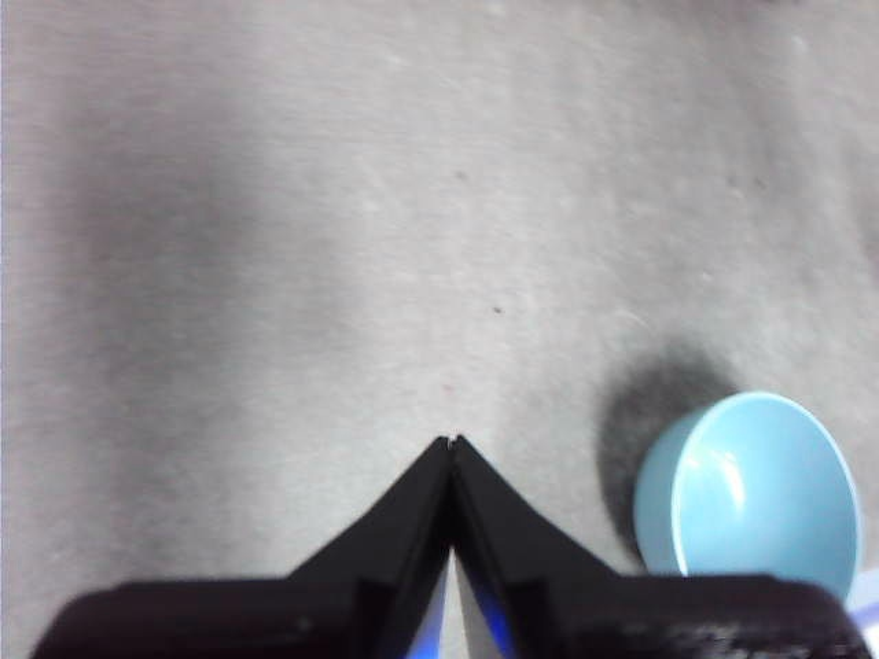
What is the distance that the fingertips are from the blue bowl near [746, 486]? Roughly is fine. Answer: 292mm.
